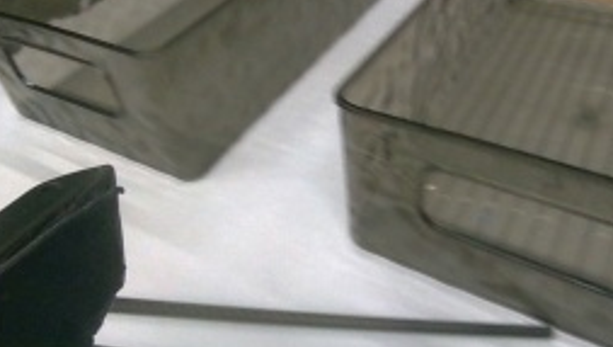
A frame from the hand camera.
Question: What's the distance from my viewpoint to point 495,192, in metres? Return JSON.
Answer: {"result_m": 0.163}

Question: Find the distance between point 86,226 and the camera. (in metres) Return JSON.
Answer: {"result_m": 0.074}

Question: the depth at point 185,18, in metres? Return JSON.
Answer: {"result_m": 0.401}

Question: How far into the scene is point 609,141, counting from the camera, in metres? Return JSON.
Answer: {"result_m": 0.257}

